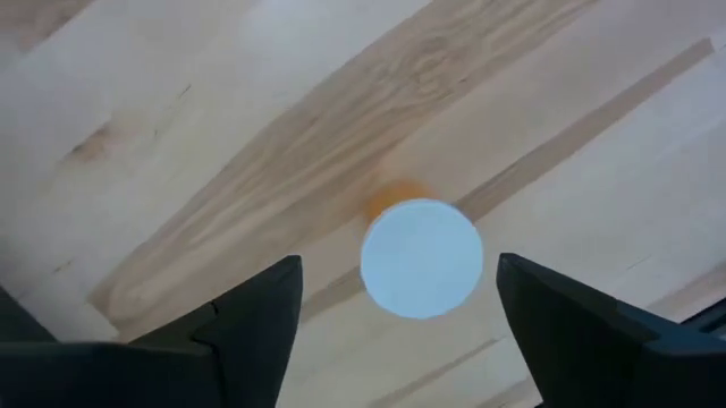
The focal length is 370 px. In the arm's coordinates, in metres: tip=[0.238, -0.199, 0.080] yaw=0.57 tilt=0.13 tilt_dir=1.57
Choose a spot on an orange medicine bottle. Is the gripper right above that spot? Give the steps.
Orange medicine bottle: pixel (422, 255)
Where the gripper would land: (391, 248)
Error right in the picture ~ 0.011 m
Error up in the picture ~ -0.003 m
Picture right, in the arm's axes = (cos(yaw), sin(yaw)) = (cos(0.57), sin(0.57)) = (0.842, 0.540)
Picture up, in the arm's axes = (-sin(yaw), cos(yaw)) = (-0.540, 0.842)
Move = error right * picture right + error up * picture up = 0.011 * (0.842, 0.540) + (-0.003) * (-0.540, 0.842) = (0.011, 0.003) m
Goal = tip + move = (0.238, -0.199) + (0.011, 0.003) = (0.249, -0.196) m
Length of the move = sqrt(0.011**2 + 0.003**2) = 0.011 m
Lined up (within 0.02 m)? 0.011 < 0.02, so yes
